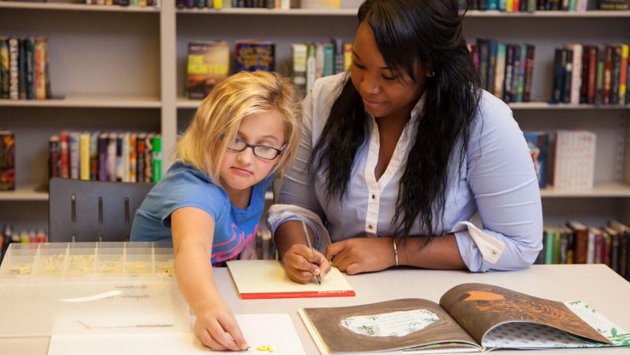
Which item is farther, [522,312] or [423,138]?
[423,138]

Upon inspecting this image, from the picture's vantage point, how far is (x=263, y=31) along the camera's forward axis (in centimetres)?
299

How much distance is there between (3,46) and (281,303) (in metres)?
1.95

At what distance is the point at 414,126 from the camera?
59.4 inches

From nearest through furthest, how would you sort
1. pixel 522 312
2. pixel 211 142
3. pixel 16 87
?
pixel 522 312 < pixel 211 142 < pixel 16 87

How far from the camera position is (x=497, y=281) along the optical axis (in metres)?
1.41

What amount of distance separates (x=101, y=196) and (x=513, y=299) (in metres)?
0.93

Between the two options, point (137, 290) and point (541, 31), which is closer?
point (137, 290)

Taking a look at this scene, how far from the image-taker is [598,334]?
3.69 feet

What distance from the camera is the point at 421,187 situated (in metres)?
1.47

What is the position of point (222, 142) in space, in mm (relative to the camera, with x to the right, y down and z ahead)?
(-169, -64, 1338)

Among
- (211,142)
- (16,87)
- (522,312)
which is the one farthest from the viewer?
(16,87)

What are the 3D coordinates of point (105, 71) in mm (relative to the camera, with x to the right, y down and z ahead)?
(-848, -428, 2962)

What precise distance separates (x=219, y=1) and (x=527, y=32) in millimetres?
1307

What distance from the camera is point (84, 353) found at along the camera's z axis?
999mm

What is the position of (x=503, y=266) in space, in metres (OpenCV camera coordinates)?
(0.38, 0.18, 1.46)

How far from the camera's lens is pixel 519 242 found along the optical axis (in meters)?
1.46

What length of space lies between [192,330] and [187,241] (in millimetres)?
161

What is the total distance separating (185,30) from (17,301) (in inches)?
78.5

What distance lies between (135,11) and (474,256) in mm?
1927

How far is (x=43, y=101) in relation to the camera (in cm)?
274

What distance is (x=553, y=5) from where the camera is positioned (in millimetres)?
2840

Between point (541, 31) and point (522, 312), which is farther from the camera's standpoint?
point (541, 31)
